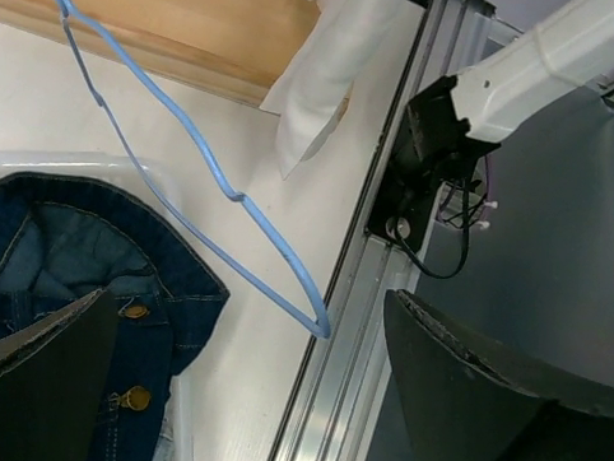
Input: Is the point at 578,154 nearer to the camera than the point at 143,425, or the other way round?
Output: point at 143,425
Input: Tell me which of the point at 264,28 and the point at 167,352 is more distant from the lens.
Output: point at 264,28
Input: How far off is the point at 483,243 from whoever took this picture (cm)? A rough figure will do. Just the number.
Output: 62
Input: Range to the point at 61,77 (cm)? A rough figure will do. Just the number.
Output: 54
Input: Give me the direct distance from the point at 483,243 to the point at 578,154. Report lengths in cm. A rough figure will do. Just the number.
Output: 21
